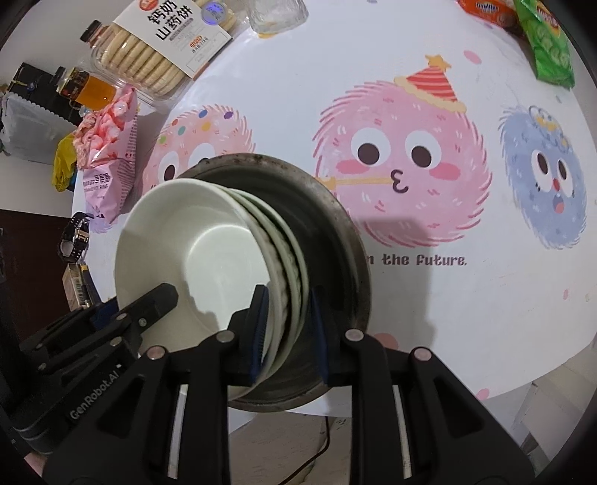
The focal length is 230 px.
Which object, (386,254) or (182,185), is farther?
(386,254)

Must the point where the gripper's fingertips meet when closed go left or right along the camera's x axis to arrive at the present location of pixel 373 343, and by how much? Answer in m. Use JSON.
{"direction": "right", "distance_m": 0.030}

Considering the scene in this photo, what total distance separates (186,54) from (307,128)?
7.75 inches

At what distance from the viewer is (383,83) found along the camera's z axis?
0.553 ft

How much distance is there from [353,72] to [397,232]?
159 mm

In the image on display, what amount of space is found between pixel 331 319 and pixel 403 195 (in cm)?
12.1

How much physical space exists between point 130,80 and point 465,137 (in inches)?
15.00

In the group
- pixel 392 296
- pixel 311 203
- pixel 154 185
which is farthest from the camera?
pixel 154 185

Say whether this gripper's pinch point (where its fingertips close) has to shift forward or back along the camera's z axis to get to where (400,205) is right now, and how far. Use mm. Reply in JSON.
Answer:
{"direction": "forward", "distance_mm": 33}

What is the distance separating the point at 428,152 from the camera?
6.14 inches

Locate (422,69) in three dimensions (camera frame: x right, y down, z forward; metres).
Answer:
(0.135, -0.166, 0.157)

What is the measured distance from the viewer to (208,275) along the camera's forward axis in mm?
148

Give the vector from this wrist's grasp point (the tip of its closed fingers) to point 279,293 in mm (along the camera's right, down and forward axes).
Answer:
(-5, -14, -43)

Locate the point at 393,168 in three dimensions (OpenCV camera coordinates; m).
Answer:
(0.084, -0.053, 0.164)

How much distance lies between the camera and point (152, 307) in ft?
0.380

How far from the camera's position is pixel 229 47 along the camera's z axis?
0.742 ft

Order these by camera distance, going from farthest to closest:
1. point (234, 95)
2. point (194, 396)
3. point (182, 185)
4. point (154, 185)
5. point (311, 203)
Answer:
point (154, 185)
point (234, 95)
point (311, 203)
point (182, 185)
point (194, 396)

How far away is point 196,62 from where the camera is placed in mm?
217

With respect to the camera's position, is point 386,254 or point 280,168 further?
point 386,254

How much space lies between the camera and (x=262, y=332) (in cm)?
8.6

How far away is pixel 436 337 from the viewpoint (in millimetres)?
145

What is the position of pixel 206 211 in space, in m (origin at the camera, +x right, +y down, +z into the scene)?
(-0.050, -0.014, 0.133)

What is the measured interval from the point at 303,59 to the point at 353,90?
72mm

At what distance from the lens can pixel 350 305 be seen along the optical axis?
0.121 metres

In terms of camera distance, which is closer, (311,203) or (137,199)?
(311,203)

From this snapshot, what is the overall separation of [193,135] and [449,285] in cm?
29.0

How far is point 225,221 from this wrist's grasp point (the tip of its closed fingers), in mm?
62
